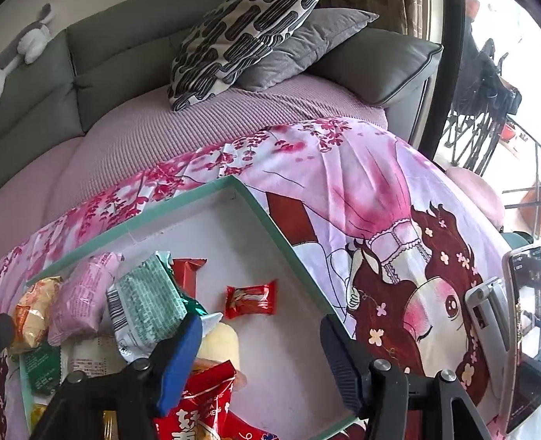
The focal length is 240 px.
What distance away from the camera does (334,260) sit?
201 millimetres

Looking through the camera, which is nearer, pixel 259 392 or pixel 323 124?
pixel 259 392

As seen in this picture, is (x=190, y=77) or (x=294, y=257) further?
(x=190, y=77)

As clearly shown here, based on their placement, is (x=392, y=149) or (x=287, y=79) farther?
(x=287, y=79)

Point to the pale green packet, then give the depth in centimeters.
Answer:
[145, 311], 12.0 centimeters

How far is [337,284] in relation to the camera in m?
0.18

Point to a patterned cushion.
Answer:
(242,33)

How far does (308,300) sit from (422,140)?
1.10m

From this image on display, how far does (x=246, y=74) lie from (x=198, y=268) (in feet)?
1.42

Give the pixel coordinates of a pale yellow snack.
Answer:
(221, 346)

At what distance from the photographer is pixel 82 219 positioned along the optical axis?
263 millimetres

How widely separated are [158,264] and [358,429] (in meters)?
0.18

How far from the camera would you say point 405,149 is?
0.31 metres

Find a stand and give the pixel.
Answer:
(490, 330)

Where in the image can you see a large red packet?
(207, 420)

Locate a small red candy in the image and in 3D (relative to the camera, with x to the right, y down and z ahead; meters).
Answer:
[251, 298], at (-0.014, 0.057, 0.167)

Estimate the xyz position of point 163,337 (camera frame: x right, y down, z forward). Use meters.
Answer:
(-0.058, 0.062, 0.109)

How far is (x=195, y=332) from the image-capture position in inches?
3.86

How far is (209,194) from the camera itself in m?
0.24

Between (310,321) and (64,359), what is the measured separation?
208 millimetres

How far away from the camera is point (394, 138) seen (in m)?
0.34

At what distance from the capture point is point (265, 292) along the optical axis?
0.562ft

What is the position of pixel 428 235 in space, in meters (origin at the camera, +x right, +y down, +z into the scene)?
(0.163, 0.010, 0.208)
